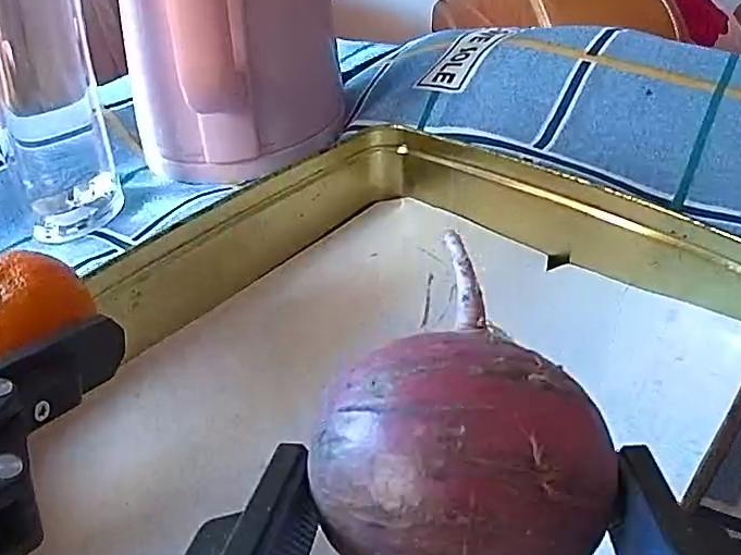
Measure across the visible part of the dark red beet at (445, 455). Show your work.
True span ≈ 4.5 cm
Opposite edges: (334, 546), (556, 366)
Span in the image = √((556 − 334)² + (546 − 366)²) = 286 px
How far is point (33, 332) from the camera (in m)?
0.145
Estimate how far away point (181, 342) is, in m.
0.249
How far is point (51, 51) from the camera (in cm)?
28.1
